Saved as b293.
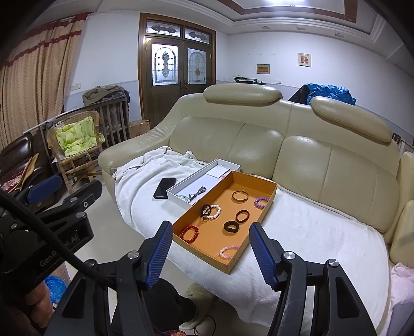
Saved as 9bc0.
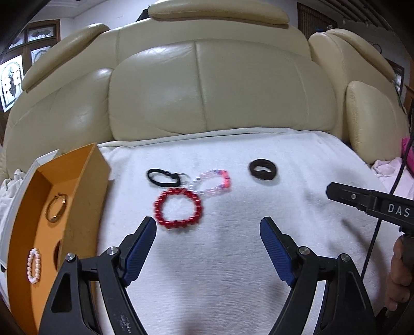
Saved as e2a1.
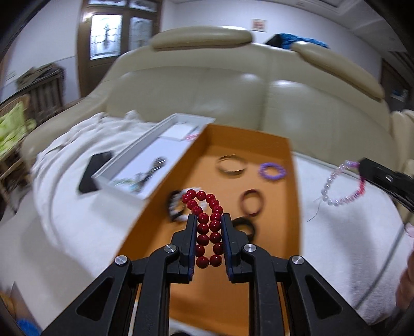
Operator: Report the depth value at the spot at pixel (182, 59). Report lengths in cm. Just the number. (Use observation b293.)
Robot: 271.5
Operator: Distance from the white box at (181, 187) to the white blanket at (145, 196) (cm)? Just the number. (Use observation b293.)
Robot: 16.3
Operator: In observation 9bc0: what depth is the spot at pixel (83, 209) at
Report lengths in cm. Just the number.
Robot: 15.0
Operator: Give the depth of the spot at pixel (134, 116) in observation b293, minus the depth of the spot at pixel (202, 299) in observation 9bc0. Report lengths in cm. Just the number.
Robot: 240.0
